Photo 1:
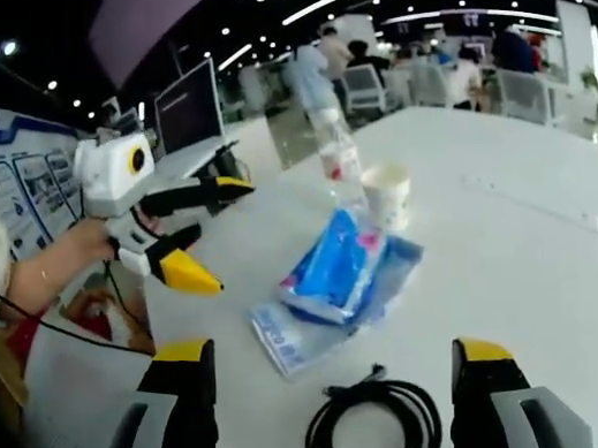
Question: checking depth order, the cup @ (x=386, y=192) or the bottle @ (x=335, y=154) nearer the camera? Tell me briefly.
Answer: Pretty sure it's the cup.

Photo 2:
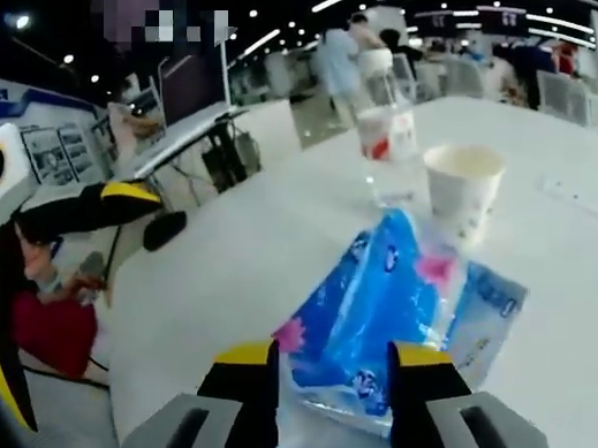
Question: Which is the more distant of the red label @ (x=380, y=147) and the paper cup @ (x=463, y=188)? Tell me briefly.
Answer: The red label sits farther back.

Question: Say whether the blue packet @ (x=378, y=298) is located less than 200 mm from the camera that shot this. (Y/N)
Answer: Y

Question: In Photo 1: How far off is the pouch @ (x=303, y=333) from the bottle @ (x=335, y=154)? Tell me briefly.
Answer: They're about 256 mm apart.

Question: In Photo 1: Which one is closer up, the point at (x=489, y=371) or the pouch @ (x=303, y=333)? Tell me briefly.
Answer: The point at (x=489, y=371) is the nearer one.

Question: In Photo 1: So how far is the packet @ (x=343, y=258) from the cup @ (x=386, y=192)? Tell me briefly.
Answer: Straight line: 103 mm.

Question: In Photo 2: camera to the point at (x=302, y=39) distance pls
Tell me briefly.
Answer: About 4069 mm.

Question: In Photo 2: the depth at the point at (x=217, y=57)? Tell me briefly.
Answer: I'd say 407 mm.

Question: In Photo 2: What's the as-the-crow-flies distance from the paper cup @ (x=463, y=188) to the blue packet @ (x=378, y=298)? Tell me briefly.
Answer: 103 mm

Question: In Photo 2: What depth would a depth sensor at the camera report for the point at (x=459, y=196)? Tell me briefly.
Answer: 154 mm.

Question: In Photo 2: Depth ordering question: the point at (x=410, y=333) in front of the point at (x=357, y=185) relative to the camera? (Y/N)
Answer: Y

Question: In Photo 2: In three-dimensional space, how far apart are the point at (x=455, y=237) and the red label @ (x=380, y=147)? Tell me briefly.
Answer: Best guess: 110 mm.

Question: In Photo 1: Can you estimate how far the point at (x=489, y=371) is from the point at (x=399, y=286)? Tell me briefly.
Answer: roughly 187 mm

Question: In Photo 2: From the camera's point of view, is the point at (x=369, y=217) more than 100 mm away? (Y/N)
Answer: Y

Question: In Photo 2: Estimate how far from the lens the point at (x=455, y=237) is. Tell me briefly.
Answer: It's 180 mm away.

